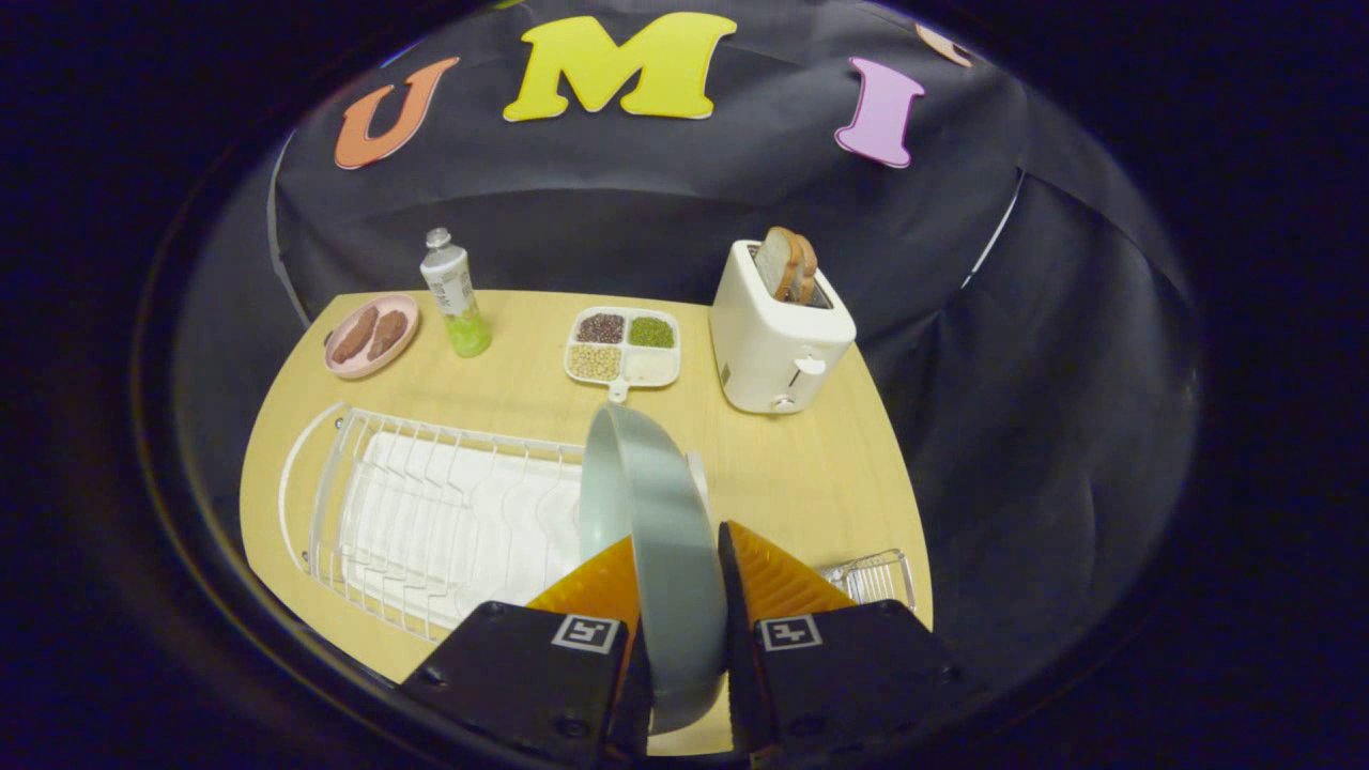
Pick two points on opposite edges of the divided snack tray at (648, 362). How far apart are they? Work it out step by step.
Real size ≈ 16.3 cm
Opposite edges: (565, 351), (680, 359)
Size in the image = √((680 - 565)² + (359 - 351)²) = 115 px
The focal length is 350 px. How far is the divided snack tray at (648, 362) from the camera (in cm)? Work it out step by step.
Distance = focal length · real size / size in the image = 350 · 16.3 / 115 = 49.6 cm
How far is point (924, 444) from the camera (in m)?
0.777
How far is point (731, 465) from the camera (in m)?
0.402
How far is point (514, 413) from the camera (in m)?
0.389
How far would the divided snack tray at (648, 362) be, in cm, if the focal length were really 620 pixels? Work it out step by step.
Distance = focal length · real size / size in the image = 620 · 16.3 / 115 = 87.9 cm
